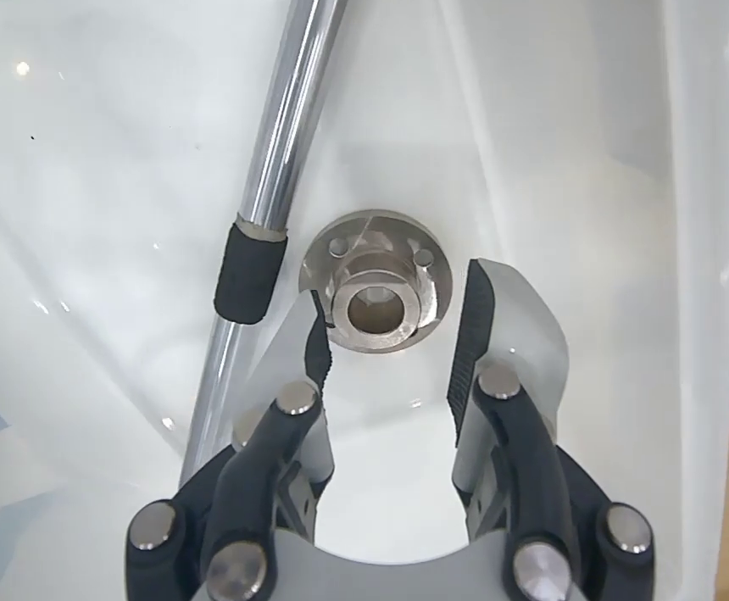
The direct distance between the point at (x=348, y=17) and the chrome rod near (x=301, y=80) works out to 2.4cm.
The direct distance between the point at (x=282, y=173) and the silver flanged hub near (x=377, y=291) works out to 5.0cm.
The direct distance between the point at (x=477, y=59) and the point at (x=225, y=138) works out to 8.6cm.
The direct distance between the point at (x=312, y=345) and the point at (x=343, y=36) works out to 9.3cm.
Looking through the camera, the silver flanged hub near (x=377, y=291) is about 13.3cm away.
